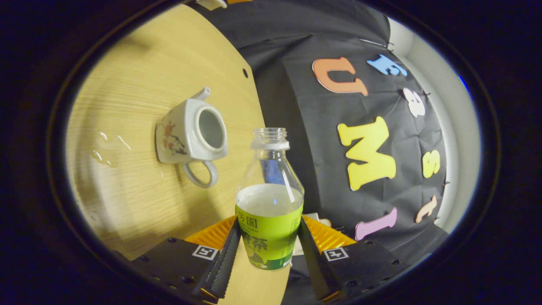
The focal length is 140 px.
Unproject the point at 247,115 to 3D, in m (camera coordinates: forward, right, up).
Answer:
(0.496, -0.087, 0.156)

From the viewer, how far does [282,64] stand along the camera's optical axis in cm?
68.3

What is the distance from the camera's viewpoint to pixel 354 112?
605mm

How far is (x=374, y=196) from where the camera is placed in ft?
1.788

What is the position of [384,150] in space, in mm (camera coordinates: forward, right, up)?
(563, 607, 18)

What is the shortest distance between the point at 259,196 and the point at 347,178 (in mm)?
624

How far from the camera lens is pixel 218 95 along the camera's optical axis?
0.324 m

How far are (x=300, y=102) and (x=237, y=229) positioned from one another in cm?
68.0

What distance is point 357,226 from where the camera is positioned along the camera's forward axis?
528 mm

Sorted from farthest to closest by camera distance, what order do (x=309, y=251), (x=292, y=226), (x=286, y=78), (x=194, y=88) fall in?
(x=286, y=78)
(x=194, y=88)
(x=292, y=226)
(x=309, y=251)

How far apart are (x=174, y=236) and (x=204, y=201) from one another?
0.086m

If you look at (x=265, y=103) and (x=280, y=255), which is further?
(x=265, y=103)

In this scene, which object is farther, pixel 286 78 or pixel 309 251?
pixel 286 78

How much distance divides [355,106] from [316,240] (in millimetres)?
757

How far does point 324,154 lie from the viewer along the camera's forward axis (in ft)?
2.015

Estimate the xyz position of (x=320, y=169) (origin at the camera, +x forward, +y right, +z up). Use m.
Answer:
(0.611, 0.230, -0.091)

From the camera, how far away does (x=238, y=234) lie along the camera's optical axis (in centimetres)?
10.8

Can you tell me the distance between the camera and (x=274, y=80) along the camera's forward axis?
683mm

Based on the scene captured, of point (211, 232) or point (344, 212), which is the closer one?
point (211, 232)

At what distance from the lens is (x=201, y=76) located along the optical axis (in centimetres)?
25.3

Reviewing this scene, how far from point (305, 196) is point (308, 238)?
563 mm

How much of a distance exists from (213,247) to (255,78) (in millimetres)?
848

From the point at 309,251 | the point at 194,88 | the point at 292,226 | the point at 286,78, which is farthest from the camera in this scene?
the point at 286,78
